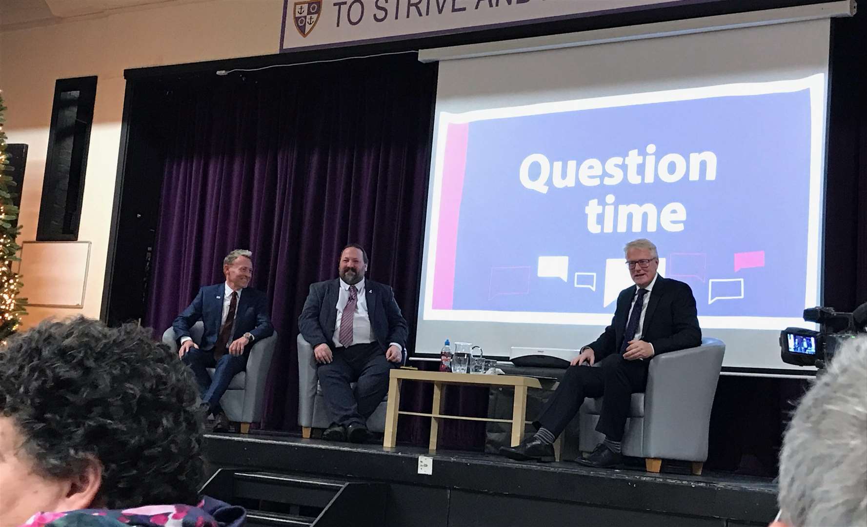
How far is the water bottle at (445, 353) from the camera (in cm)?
418.4
